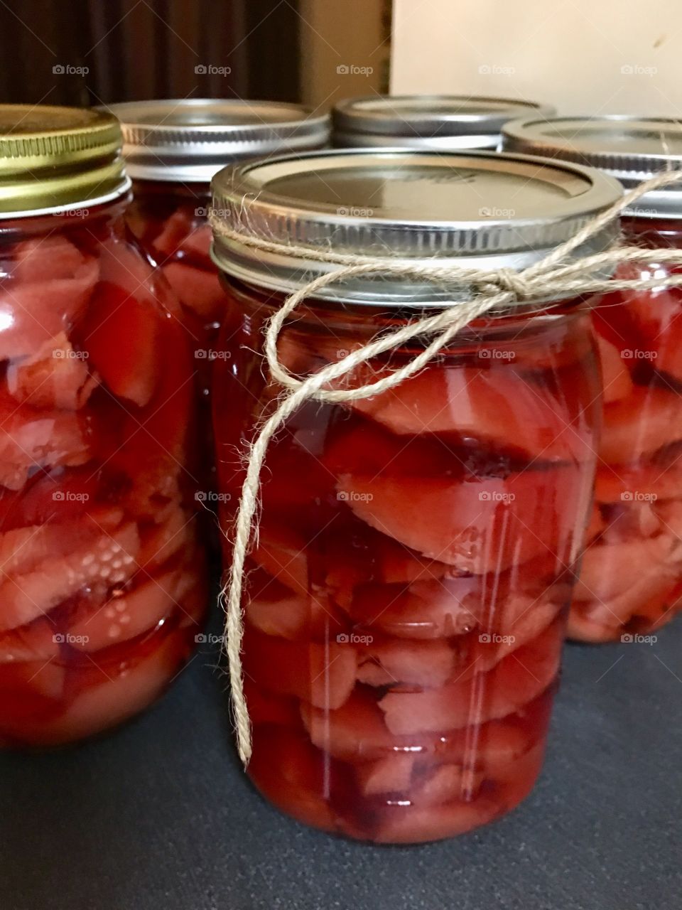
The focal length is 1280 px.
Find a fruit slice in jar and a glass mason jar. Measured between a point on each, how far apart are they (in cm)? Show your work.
Fruit slice in jar: at (471, 514), depth ≈ 28.2 cm
Glass mason jar: at (409, 494), depth ≈ 27.8 cm
Offset in the image plane ≈ 1.5 cm
Depth offset = 28.2 − 27.8 = 0.4 cm
Straight-line distance = √(offset in the image plane² + depth offset²) = √(1.5² + 0.4²) = 1.6 cm
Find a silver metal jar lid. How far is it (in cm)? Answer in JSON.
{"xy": [403, 214], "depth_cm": 26.2}
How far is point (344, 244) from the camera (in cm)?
25.8
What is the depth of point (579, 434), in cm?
29.4
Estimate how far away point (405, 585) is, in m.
0.287
